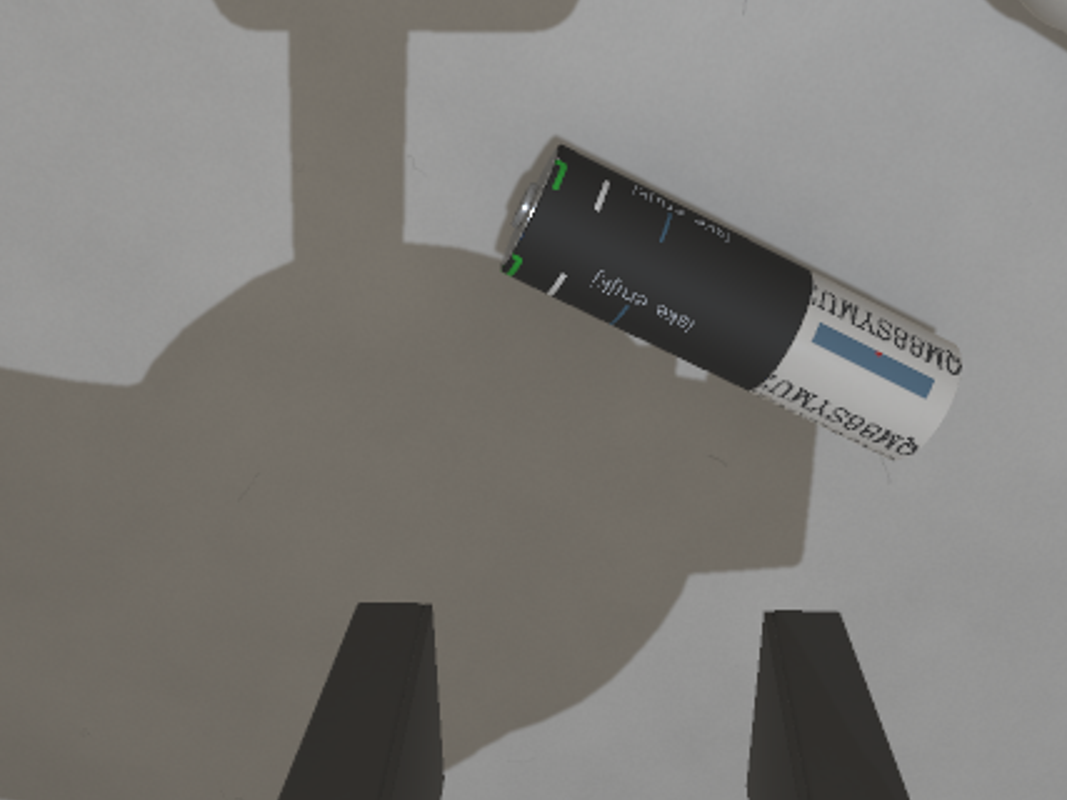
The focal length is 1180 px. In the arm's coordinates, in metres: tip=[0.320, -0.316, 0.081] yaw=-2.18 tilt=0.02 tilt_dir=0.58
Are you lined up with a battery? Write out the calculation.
Battery: pixel (730, 306)
Going straight down, the gripper lands at: (611, 341)
Error right in the picture ~ 0.017 m
Error up in the picture ~ 0.016 m
Picture right, in the arm's axes = (cos(yaw), sin(yaw)) = (cos(-2.18), sin(-2.18)) = (-0.572, -0.820)
Picture up, in the arm's axes = (-sin(yaw), cos(yaw)) = (0.820, -0.572)
Move = error right * picture right + error up * picture up = 0.017 * (-0.572, -0.820) + 0.016 * (0.820, -0.572) = (0.003, -0.023) m
New position = tip + move = (0.320, -0.316) + (0.003, -0.023) = (0.323, -0.339) m
Length of the move = sqrt(0.003**2 + (-0.023)**2) = 0.023 m
Lined up (within 0.02 m)? 0.023 >= 0.02, so no
